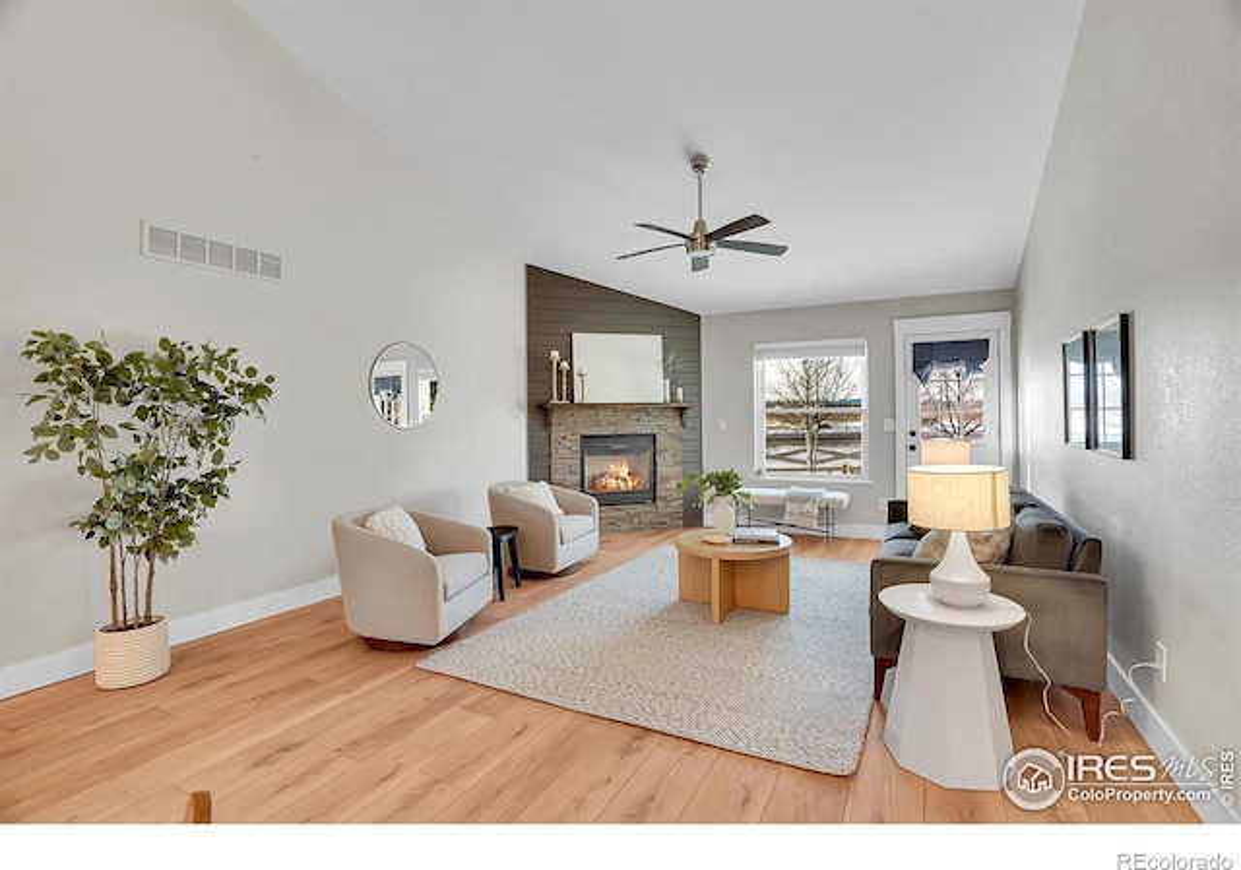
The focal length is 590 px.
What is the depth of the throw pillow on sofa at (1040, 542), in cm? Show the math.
Edge pixels: (1010, 540), (1073, 540)
True size ≈ 26.2 cm
Size in the image = 1073 - 1010 = 63 px
Depth = focal length × true size / size in the image = 590 × 26.2 / 63 = 245.4 cm
